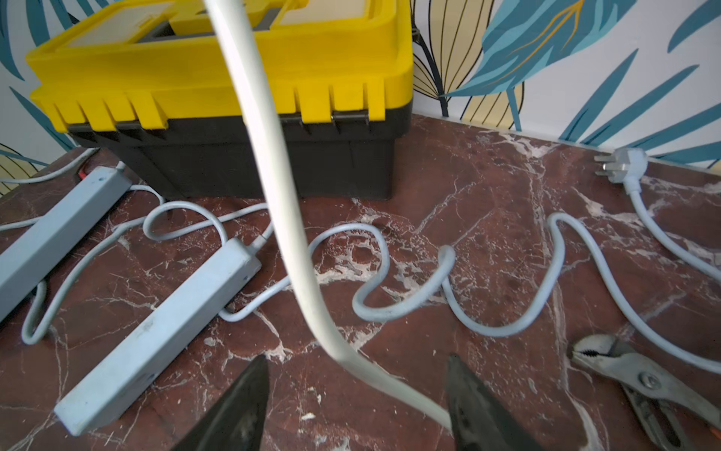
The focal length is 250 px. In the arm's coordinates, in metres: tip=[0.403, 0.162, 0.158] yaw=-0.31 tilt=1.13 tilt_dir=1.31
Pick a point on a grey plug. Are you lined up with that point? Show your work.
Grey plug: pixel (628, 162)
Going straight down, the gripper lands at: (371, 404)
Offset right in the picture ≈ 0.288 m
Offset up in the picture ≈ 0.200 m
Picture right, in the arm's axes = (cos(yaw), sin(yaw)) = (cos(-0.31), sin(-0.31)) = (0.952, -0.305)
Picture up, in the arm's axes = (-sin(yaw), cos(yaw)) = (0.305, 0.952)
Move = offset right × picture right + offset up × picture up = 0.288 × (0.952, -0.305) + 0.200 × (0.305, 0.952) = (0.335, 0.103) m
New position = tip + move = (0.403, 0.162) + (0.335, 0.103) = (0.738, 0.265) m
Length of the move = √(0.335² + 0.103²) = 0.350 m
Lined up (within 0.02 m)? 0.350 ≥ 0.02, so no
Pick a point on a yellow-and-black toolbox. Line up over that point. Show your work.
Yellow-and-black toolbox: pixel (218, 78)
Going straight down, the gripper lands at: (371, 404)
Offset right in the picture ≈ -0.112 m
Offset up in the picture ≈ 0.191 m
Picture right, in the arm's axes = (cos(yaw), sin(yaw)) = (cos(-0.31), sin(-0.31)) = (0.952, -0.305)
Picture up, in the arm's axes = (-sin(yaw), cos(yaw)) = (0.305, 0.952)
Move = offset right × picture right + offset up × picture up = -0.112 × (0.952, -0.305) + 0.191 × (0.305, 0.952) = (-0.048, 0.216) m
New position = tip + move = (0.403, 0.162) + (-0.048, 0.216) = (0.355, 0.378) m
Length of the move = √((-0.048)² + 0.216²) = 0.221 m
Lined up before moving (within 0.02 m)? 0.221 ≥ 0.02, so no
